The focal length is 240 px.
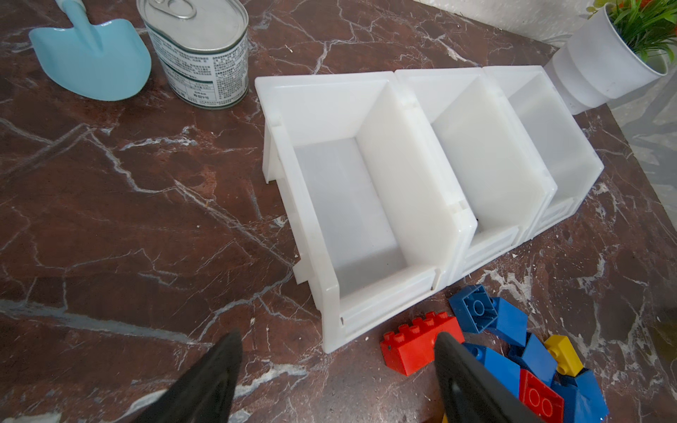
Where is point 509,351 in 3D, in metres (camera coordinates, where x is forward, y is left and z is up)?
(0.253, -0.183, -0.141)

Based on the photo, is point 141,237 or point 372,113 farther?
point 372,113

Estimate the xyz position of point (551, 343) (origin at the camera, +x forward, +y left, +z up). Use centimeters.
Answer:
(26.5, -23.9, -14.0)

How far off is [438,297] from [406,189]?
0.381 feet

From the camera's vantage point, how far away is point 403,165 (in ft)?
0.687

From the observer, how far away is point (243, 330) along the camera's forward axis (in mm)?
182

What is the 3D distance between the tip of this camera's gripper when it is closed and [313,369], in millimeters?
119

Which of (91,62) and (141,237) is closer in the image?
(141,237)

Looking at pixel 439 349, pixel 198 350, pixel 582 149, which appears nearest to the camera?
pixel 439 349

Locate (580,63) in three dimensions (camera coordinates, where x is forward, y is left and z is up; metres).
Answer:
(0.365, -0.375, 0.211)

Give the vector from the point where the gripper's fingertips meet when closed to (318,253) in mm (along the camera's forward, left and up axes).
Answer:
(45, 10, 27)

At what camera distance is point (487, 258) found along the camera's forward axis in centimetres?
23.8

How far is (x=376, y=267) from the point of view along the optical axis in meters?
0.231

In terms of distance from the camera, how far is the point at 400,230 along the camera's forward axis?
23.3 centimetres

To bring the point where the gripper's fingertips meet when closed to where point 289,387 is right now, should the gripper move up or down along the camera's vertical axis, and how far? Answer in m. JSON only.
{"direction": "down", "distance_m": 0.075}

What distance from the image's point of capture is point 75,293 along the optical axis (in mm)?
159

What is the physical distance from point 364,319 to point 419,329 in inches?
2.43

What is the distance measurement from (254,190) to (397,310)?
157 millimetres

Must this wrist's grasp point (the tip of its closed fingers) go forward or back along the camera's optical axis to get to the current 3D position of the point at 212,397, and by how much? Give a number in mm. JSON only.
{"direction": "back", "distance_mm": 17}

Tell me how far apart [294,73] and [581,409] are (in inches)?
16.89

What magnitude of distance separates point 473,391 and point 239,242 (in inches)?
7.15

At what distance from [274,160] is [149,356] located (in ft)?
0.496

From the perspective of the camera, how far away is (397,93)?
0.663 feet

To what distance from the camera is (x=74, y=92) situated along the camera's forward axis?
0.645ft

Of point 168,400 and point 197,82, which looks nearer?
point 168,400

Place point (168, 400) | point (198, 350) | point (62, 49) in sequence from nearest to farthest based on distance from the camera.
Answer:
point (168, 400) < point (198, 350) < point (62, 49)

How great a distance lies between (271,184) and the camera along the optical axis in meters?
0.226
